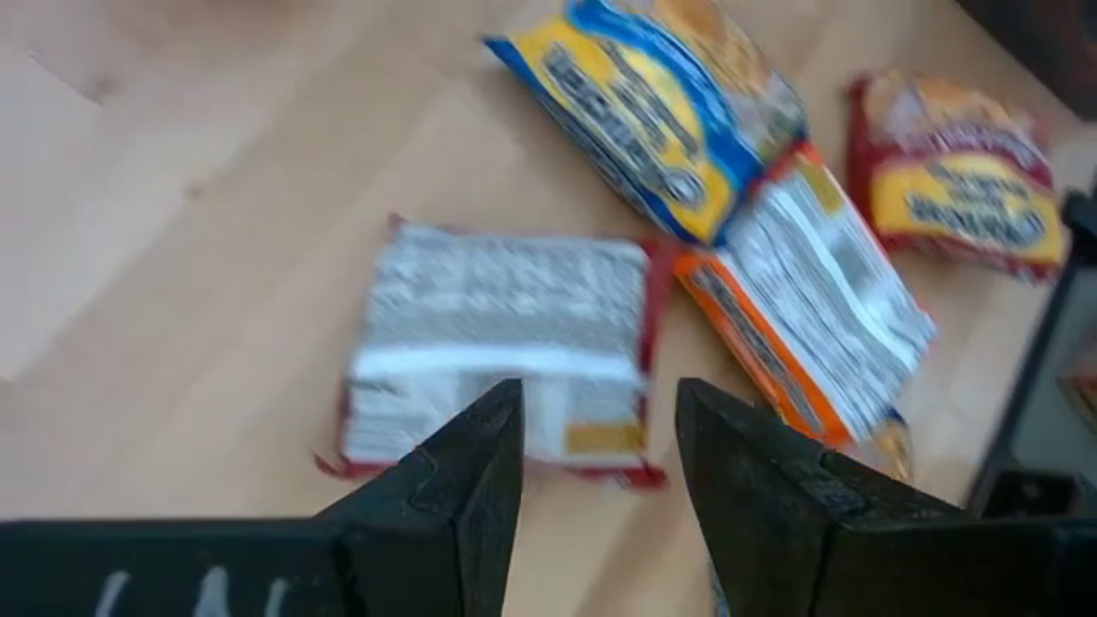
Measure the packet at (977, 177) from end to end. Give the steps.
True span ~ 12.3 cm
Edges: (849, 147), (1053, 195)
Span in the image = sqrt((1053 - 849)**2 + (195 - 147)**2) = 210 px
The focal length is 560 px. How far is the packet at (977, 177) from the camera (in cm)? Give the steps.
Depth = focal length * true span / span in the image = 560 * 12.3 / 210 = 32.8 cm
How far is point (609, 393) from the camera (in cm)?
21.4
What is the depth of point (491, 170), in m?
0.26
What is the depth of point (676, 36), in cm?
25.9
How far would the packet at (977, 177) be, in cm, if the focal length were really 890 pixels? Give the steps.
Depth = focal length * true span / span in the image = 890 * 12.3 / 210 = 52.1 cm
